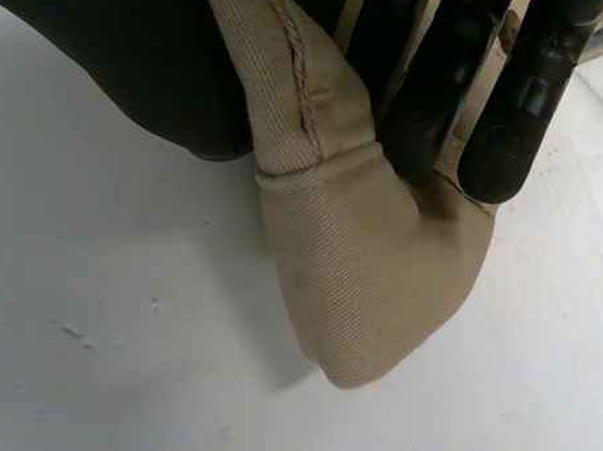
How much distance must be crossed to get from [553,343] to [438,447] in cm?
6.4

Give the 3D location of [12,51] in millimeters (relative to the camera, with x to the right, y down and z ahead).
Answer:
(-64, -39, 115)

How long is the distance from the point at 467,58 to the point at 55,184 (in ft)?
0.315

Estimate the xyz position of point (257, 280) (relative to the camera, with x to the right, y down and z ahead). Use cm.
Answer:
(-1.1, 1.3, 13.1)

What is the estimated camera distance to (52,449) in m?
0.105

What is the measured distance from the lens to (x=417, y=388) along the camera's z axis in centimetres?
14.7

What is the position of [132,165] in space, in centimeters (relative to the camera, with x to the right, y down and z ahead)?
(-3.9, -1.4, 12.2)

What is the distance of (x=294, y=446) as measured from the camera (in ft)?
0.414

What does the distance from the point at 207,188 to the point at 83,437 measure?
5.9cm

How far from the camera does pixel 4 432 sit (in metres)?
0.102

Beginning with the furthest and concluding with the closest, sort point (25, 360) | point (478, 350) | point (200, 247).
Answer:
point (478, 350) > point (200, 247) > point (25, 360)

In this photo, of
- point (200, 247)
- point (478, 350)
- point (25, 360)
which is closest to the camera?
point (25, 360)

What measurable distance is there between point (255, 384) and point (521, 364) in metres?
0.095

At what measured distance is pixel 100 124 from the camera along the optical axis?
0.120 metres

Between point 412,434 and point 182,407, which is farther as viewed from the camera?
point 412,434

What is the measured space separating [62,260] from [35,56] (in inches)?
1.84

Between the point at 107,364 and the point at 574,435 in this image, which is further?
the point at 574,435

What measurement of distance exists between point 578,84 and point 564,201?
6.7 centimetres

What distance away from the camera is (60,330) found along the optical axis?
0.357ft

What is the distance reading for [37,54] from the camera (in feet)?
0.384

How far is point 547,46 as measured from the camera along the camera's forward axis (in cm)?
10.6

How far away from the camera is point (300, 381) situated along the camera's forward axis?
0.428 ft
